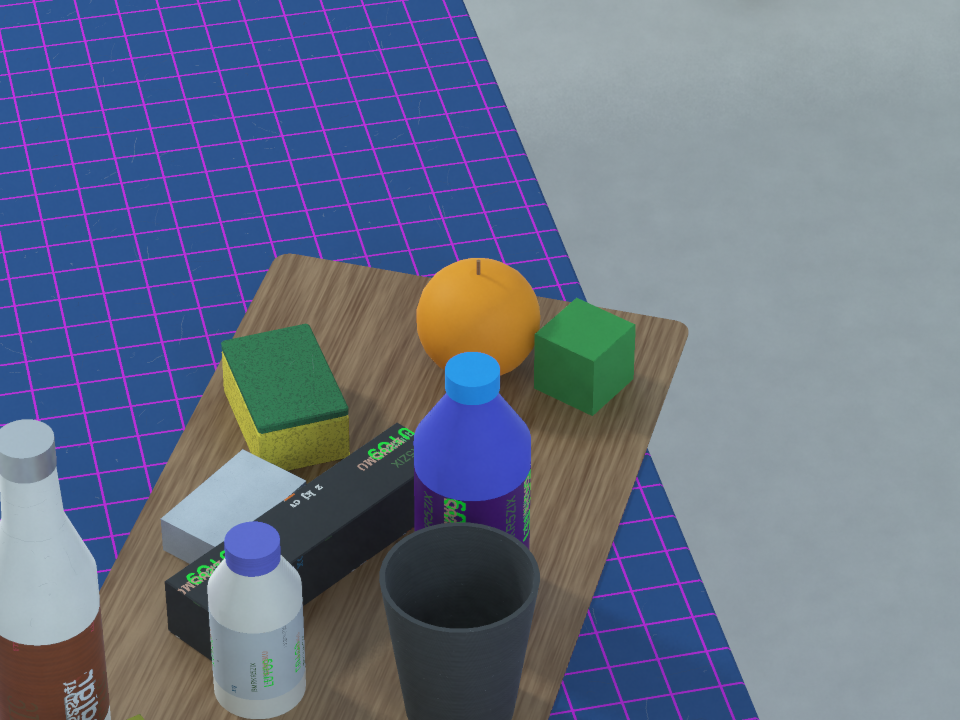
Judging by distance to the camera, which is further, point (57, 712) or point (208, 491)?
point (208, 491)

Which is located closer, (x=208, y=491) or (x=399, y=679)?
(x=399, y=679)

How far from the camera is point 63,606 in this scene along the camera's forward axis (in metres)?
1.766

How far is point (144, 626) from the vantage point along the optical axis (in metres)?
1.954

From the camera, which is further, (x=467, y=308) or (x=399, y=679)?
(x=467, y=308)

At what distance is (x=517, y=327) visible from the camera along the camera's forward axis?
208.4cm

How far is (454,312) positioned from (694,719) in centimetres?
31.9

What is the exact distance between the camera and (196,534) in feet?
6.487

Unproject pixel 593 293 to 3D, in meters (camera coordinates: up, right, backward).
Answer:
(0.072, 0.123, -3.707)

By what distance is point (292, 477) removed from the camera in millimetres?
2015

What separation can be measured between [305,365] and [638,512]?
221mm

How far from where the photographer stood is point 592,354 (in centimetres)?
207.2

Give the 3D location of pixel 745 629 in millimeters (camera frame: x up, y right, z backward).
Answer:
(-260, 256, -3307)

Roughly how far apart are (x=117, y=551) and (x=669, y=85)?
6.875ft

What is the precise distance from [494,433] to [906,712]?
1.432 m

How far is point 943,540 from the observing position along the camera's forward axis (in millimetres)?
3405

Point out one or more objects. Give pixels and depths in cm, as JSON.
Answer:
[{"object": "cup", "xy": [459, 596], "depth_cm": 189.8}, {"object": "block", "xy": [225, 504], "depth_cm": 199.7}]

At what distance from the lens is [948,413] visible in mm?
3555
